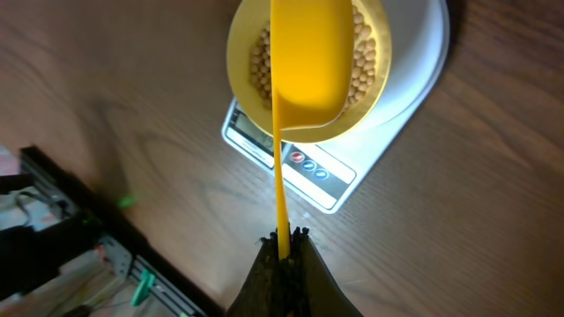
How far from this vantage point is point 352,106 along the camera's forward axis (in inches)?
8.85

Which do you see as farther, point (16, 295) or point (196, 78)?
point (16, 295)

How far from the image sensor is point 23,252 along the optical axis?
0.378 meters

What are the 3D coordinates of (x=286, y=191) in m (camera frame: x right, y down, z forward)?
(0.009, 0.039, 0.324)

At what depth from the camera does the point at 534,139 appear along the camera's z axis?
0.721 feet

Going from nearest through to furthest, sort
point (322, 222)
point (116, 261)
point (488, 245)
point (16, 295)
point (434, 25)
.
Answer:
1. point (434, 25)
2. point (488, 245)
3. point (322, 222)
4. point (16, 295)
5. point (116, 261)

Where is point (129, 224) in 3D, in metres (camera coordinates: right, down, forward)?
(-0.243, 0.109, 0.461)

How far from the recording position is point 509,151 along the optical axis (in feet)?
0.749

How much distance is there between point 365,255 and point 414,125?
14.7 cm

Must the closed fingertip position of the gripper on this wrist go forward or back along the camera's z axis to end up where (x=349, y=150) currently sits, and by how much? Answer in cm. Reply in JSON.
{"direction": "forward", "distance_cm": 16.4}

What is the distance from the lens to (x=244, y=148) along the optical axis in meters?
0.313

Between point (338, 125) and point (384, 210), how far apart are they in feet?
0.402

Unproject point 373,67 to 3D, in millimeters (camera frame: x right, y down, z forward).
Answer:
(70, -67, 212)

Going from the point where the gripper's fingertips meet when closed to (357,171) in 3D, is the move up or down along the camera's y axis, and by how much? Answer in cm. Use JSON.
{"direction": "up", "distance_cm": 2.2}

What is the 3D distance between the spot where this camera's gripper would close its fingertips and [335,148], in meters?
0.183

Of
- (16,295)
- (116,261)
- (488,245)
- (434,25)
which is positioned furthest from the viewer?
(116,261)

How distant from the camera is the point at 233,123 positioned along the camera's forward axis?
309 millimetres

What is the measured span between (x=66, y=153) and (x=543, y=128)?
622 mm

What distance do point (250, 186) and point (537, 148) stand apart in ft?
0.880

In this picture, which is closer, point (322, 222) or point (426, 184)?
point (426, 184)

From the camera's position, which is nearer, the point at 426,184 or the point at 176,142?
the point at 426,184

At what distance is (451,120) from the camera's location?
0.239 metres

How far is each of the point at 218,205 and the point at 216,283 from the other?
12.8 centimetres

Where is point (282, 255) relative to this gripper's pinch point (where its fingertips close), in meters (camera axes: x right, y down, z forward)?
(0.001, -0.007, -0.013)

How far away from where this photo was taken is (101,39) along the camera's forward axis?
37.9cm

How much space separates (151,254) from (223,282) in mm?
136

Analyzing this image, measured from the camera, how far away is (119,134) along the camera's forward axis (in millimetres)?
414
